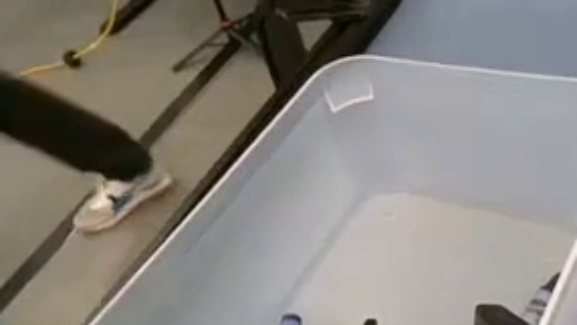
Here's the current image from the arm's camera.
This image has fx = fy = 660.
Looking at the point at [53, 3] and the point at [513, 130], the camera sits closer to the point at [513, 130].
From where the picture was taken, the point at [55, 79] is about 2.5 meters away.
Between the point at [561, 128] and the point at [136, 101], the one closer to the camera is the point at [561, 128].
